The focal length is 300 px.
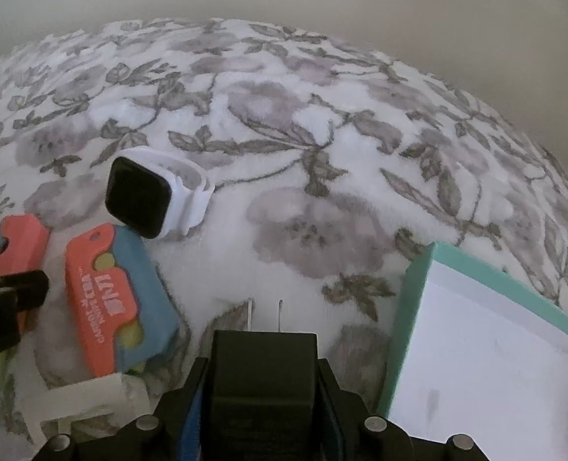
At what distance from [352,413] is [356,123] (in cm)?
18.3

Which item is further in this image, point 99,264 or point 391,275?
point 391,275

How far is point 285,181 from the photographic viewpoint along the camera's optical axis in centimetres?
17.2

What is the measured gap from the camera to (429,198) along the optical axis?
0.179m

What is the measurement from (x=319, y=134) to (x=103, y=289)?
0.157 meters

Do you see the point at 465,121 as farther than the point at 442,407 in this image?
Yes

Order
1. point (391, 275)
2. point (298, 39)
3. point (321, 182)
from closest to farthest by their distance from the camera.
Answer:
point (391, 275)
point (321, 182)
point (298, 39)

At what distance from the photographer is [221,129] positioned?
7.57 inches

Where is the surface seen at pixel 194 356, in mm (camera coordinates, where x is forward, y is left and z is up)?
(117, 38, -53)

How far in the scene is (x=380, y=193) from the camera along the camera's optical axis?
6.88 inches

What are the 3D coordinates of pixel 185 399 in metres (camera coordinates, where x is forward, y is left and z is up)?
(0.077, 0.029, -0.050)

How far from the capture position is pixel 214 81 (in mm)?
230

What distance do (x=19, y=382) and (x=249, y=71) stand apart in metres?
0.281

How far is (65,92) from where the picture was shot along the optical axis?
22.9 centimetres

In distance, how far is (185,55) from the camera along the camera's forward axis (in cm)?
26.2

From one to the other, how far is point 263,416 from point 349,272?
0.084 m

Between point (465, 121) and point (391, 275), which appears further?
point (465, 121)

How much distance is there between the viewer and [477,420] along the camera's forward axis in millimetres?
108

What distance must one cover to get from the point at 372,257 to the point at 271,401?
3.68 inches

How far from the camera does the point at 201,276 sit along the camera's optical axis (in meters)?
0.137

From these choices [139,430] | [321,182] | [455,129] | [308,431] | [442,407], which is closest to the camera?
[139,430]

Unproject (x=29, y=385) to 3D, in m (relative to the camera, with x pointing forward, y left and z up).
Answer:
(0.094, 0.125, -0.070)

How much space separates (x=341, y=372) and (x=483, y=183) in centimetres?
17.3
